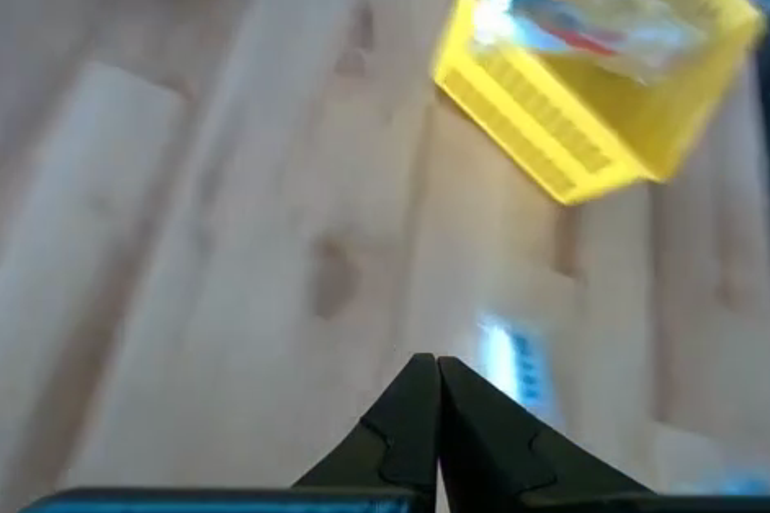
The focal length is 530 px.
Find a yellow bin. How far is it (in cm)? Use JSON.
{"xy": [599, 131], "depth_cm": 20.3}
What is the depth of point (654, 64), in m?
0.256
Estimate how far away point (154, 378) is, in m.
0.173
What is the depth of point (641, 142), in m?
0.248
